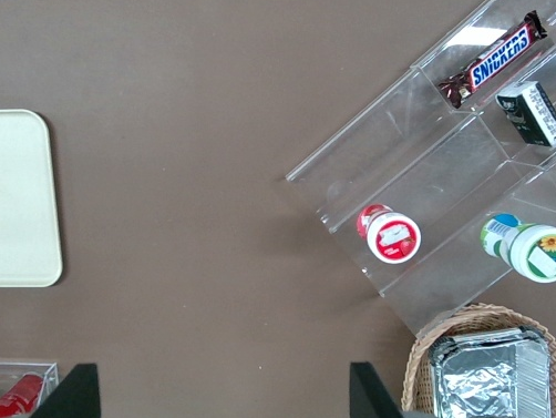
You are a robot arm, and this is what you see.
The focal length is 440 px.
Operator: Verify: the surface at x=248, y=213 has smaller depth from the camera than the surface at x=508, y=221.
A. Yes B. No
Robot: B. No
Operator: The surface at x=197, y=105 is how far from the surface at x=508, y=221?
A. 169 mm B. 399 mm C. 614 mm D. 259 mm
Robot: B. 399 mm
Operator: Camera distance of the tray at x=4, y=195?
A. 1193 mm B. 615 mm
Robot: B. 615 mm
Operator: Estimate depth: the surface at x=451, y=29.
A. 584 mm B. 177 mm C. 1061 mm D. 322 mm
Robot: A. 584 mm
